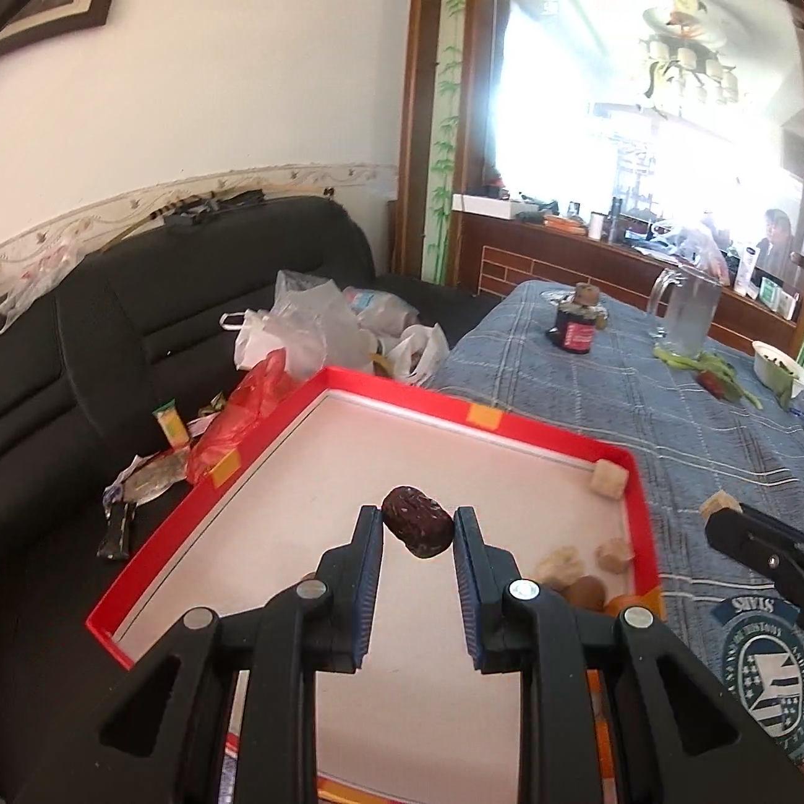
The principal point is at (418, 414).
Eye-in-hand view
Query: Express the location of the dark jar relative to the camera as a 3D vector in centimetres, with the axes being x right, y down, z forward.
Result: 20.2, -11.9, 44.4
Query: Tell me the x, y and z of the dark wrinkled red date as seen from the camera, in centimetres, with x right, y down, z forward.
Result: 0.0, 3.1, 11.2
